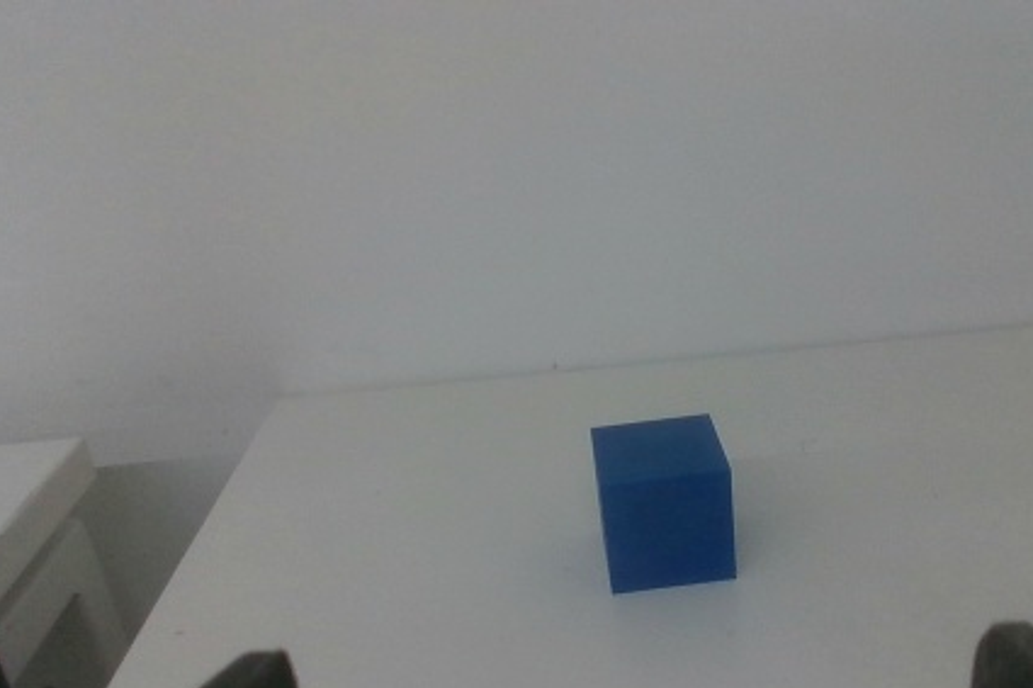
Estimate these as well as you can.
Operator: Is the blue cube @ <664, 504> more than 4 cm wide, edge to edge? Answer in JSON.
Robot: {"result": true}
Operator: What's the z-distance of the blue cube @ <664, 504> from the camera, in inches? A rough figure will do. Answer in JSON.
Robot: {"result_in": 16}
